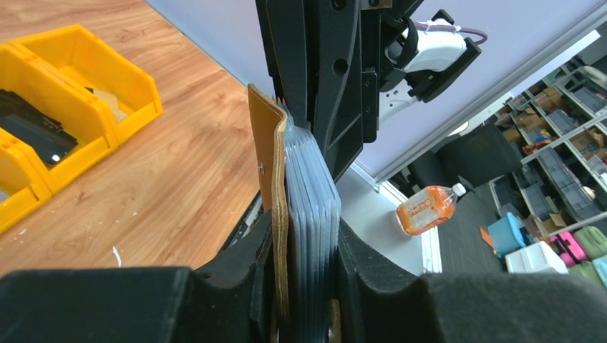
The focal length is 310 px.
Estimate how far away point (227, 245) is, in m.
0.540
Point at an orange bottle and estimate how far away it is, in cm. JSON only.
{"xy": [426, 210], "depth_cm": 85.0}
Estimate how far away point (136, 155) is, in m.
0.518
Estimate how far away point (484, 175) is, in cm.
238.2
